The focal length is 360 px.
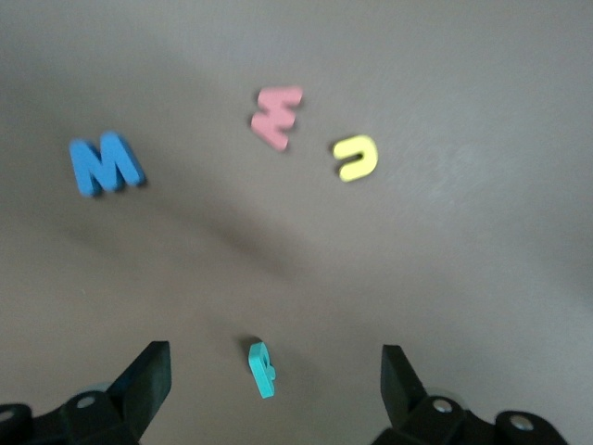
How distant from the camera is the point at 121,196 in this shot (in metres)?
0.224

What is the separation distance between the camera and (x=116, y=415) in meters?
0.096

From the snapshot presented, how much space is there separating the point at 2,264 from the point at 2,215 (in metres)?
0.034

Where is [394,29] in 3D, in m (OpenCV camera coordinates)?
(0.054, -0.112, 0.203)

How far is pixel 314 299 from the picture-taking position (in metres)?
0.250

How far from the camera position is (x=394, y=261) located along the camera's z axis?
0.244 meters

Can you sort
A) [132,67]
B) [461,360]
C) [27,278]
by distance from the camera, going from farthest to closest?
[461,360] → [27,278] → [132,67]

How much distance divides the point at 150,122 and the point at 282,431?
24.5 cm

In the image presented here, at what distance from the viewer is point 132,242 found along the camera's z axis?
232 millimetres

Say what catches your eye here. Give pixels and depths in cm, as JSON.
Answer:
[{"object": "tiny teal letter", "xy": [261, 367], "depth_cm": 23.9}, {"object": "red letter", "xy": [277, 115], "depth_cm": 20.7}]

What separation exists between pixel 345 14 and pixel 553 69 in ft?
0.423

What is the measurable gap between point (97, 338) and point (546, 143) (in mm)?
327

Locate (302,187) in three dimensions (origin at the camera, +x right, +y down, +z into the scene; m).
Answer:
(0.002, -0.024, 0.227)

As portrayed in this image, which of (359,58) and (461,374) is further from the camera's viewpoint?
(461,374)

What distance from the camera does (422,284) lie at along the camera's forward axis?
25.0 centimetres

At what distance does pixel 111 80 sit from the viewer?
8.05 inches

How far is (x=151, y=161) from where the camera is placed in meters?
0.218

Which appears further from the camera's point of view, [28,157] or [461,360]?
[461,360]
